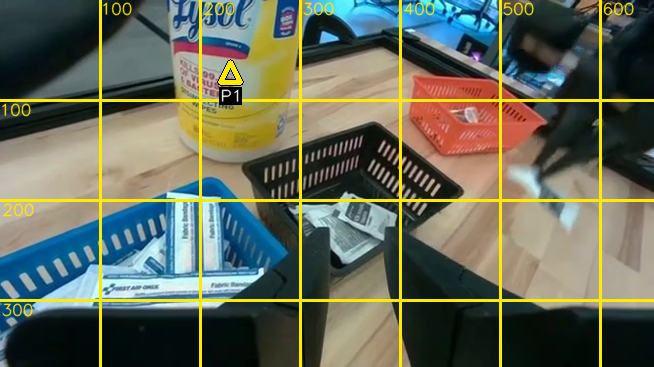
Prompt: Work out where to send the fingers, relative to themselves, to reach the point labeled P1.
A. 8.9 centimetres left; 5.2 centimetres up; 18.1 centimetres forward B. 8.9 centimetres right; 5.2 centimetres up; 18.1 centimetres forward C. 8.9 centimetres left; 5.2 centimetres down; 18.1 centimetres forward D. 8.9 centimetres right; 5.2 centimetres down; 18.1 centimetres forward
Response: A

